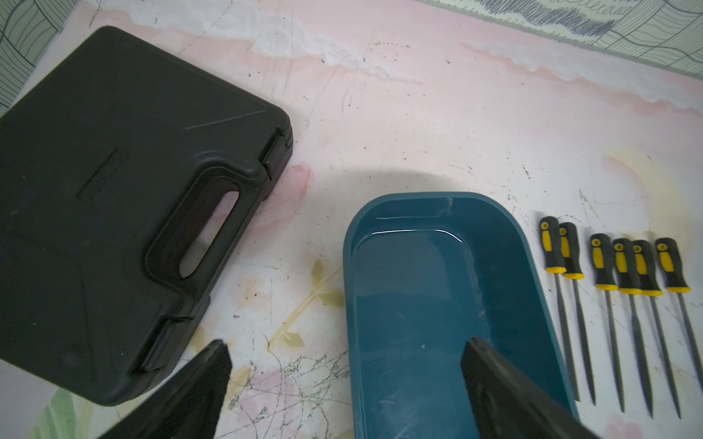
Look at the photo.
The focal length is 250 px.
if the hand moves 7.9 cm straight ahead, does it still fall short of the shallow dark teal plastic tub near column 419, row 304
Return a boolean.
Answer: true
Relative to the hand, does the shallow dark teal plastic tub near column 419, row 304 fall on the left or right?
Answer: right
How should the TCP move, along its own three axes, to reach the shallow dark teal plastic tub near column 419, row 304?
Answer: right 7.3 cm, then down 10.1 cm, then forward 12.1 cm
